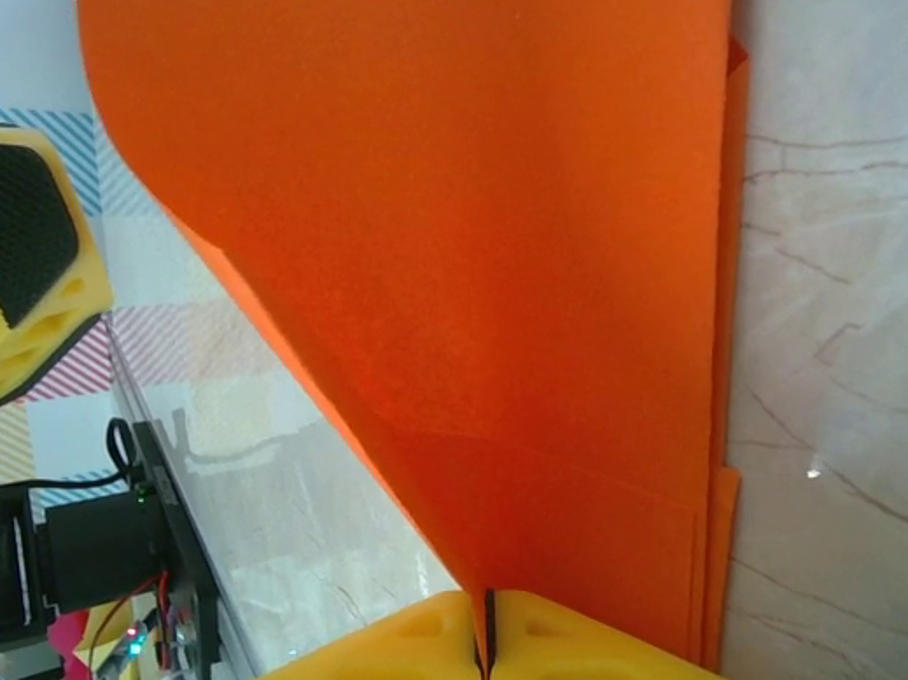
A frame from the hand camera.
how should the end effector move to reach the orange paper seen at (450, 208), relative to itself
In mm, please. Roughly is fine. Spell it out.
Left: four millimetres, up: fifty-four millimetres, forward: ten millimetres.
